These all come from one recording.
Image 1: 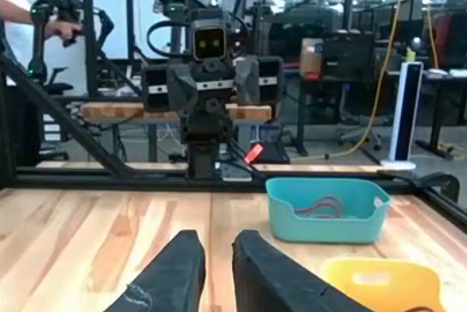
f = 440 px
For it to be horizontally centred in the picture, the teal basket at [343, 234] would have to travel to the left.
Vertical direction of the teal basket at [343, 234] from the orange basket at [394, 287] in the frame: up
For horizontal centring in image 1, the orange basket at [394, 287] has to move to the left.
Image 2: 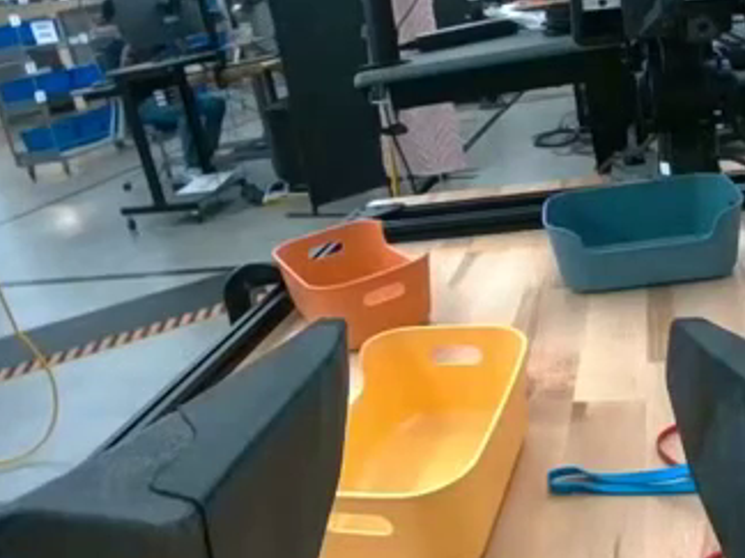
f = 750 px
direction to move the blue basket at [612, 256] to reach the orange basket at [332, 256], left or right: left
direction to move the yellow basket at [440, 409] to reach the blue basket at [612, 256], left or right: right
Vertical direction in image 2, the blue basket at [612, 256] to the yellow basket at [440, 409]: down.
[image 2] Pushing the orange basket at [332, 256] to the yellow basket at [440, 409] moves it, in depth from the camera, closer
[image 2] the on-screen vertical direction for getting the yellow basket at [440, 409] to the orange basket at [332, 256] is up
